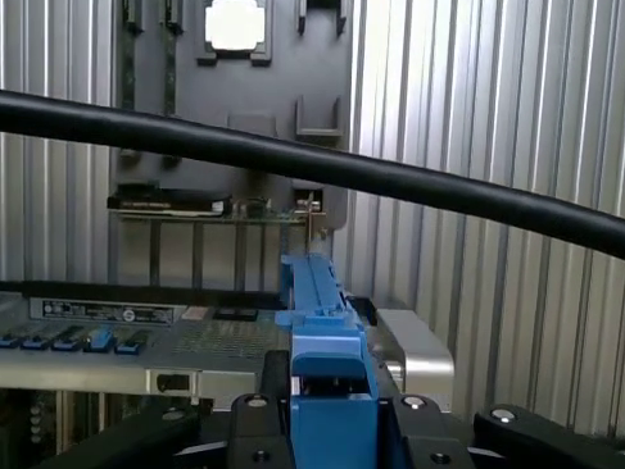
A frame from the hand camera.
i need the depth for point column 23, row 21 approximately 0.425 m
How far is the grey parts fixture at column 235, row 90 from point column 23, row 21? approximately 0.197 m
how far away is the grey parts fixture at column 235, row 90 from the camera in this shot approximately 0.435 m
Range to point column 617, row 189? approximately 0.468 m
From this vantage point, how far off is point column 553, row 297? approximately 0.474 m
Please give distance of point column 203, row 77 from point column 553, row 297. approximately 0.373 m
